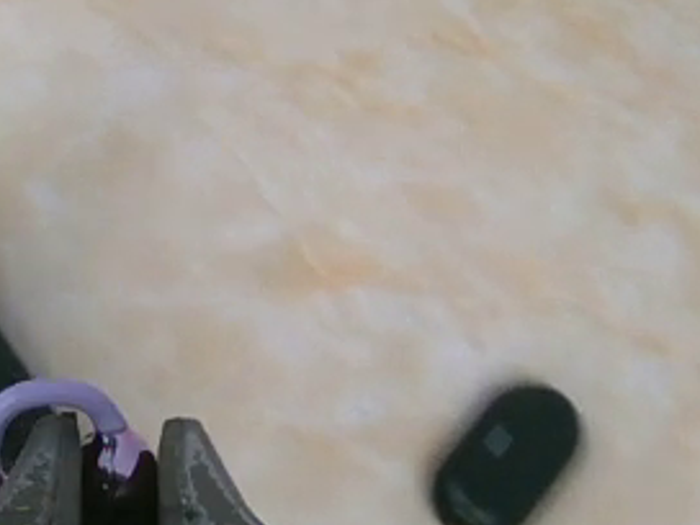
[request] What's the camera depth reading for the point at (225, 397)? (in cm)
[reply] Relative to the camera, the point at (225, 397) sits at a depth of 42.4 cm.
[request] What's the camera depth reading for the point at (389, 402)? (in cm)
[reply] Relative to the camera, the point at (389, 402) sits at a depth of 43.3 cm.
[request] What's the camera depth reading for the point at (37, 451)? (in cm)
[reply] Relative to the camera, the point at (37, 451) sits at a depth of 12.0 cm.
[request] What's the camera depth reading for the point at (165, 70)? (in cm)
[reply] Relative to the camera, the point at (165, 70) sits at a depth of 48.0 cm.
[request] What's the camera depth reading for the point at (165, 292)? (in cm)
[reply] Relative to the camera, the point at (165, 292) sits at a depth of 43.8 cm.
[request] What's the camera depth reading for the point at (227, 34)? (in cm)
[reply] Relative to the camera, the point at (227, 34) sits at a depth of 49.2 cm.
